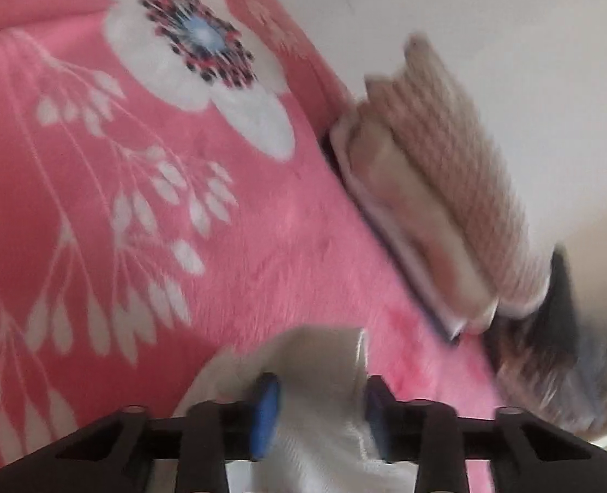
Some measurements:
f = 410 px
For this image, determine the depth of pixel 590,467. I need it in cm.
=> 5.6 cm or so.
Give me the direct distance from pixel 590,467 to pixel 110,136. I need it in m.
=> Estimated: 0.210 m.
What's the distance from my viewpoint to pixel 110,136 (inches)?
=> Somewhere near 6.8 in.
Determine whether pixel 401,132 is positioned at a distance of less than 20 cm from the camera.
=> no
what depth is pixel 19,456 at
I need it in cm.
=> 8.6 cm.
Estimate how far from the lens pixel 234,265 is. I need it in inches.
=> Pixel 234,265 sits about 8.2 in away.
